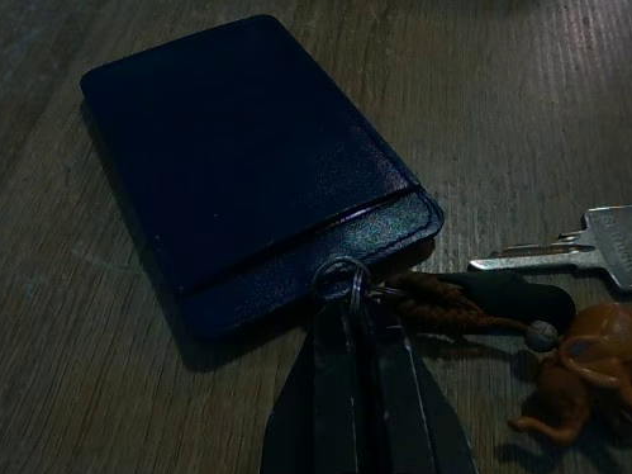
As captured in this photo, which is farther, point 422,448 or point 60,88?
point 60,88

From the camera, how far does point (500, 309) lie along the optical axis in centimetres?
11.5

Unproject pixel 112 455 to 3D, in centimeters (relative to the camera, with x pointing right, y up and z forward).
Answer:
(-4.5, -4.8, 10.8)

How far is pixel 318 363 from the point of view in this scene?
0.08 m

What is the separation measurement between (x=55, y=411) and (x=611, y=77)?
0.623 ft

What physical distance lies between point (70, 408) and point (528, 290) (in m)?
0.11

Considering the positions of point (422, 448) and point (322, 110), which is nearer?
point (422, 448)

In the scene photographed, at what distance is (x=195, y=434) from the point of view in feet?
0.36

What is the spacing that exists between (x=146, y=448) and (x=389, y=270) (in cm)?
6.8

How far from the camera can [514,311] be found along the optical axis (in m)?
0.11

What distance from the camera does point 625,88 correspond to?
16.1 cm

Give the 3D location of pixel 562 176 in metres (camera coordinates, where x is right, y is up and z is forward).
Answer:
(0.070, 0.017, 0.141)

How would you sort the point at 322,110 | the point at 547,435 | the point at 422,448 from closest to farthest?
the point at 422,448
the point at 547,435
the point at 322,110

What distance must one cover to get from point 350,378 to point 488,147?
0.10m

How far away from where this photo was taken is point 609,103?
0.16 m

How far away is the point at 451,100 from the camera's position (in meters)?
0.16

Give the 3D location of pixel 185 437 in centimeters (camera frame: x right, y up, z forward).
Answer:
(-2.9, -4.5, 10.9)

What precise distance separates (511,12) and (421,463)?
0.573 feet

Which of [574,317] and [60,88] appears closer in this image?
[574,317]

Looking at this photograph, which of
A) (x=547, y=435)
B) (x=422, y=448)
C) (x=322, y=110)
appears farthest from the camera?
(x=322, y=110)

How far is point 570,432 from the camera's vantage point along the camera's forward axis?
98 millimetres

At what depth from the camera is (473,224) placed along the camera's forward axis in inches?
5.14

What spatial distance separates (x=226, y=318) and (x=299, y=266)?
0.02m
